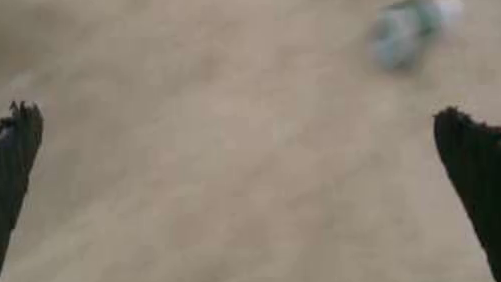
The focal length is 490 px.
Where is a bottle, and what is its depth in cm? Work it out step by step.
Position in the image: (412, 21)
Edge pixels: (392, 5), (428, 40)
Span in the image = √((428 - 392)² + (40 - 5)²) = 50 px
Real span ≈ 6.3 cm
Distance from the camera = focal length × real span / span in the image = 490 × 6.3 / 50 = 61.7 cm
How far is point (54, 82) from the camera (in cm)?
53.0
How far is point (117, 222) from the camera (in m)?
0.45
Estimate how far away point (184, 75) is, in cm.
57.7
